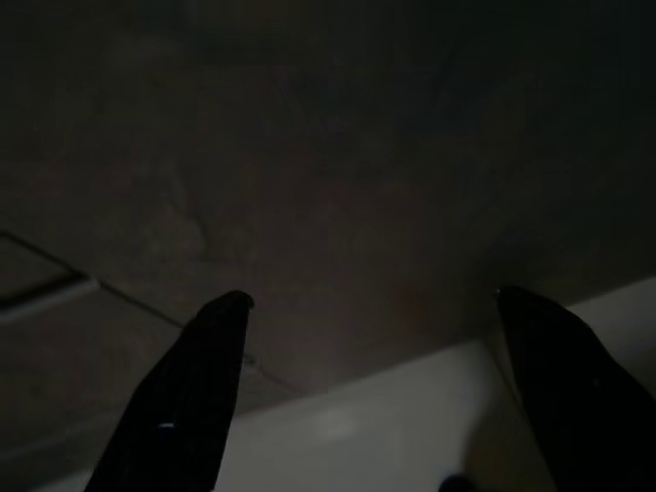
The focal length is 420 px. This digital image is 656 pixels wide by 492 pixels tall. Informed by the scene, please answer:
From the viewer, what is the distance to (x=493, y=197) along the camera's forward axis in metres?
0.278

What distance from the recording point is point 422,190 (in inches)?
9.67

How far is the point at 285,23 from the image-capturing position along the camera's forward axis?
13.0 cm

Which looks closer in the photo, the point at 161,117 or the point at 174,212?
the point at 161,117

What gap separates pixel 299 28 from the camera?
133 millimetres

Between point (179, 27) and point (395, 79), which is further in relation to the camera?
point (395, 79)

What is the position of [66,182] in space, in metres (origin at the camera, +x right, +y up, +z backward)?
(-0.107, 0.025, -0.167)

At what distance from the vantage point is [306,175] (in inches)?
8.06

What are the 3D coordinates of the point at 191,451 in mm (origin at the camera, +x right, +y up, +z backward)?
(-24, -36, -72)

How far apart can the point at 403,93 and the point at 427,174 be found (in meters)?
0.069

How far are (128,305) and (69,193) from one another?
0.405 feet

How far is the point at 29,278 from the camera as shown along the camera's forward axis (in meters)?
0.221

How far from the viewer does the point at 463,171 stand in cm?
23.9

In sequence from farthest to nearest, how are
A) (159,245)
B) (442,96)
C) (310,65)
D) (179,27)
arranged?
1. (159,245)
2. (442,96)
3. (310,65)
4. (179,27)

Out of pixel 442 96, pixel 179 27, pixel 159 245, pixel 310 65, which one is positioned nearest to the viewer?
pixel 179 27

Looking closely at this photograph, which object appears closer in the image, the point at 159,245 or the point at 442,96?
the point at 442,96

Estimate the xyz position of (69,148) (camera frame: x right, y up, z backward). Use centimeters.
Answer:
(-9.6, 3.5, -15.2)

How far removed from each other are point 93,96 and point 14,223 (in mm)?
86

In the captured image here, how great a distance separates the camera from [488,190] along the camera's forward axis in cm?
26.7

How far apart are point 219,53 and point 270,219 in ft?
0.355

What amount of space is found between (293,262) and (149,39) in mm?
178

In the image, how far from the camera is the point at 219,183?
19.2 cm

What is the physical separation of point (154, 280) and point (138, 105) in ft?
0.454
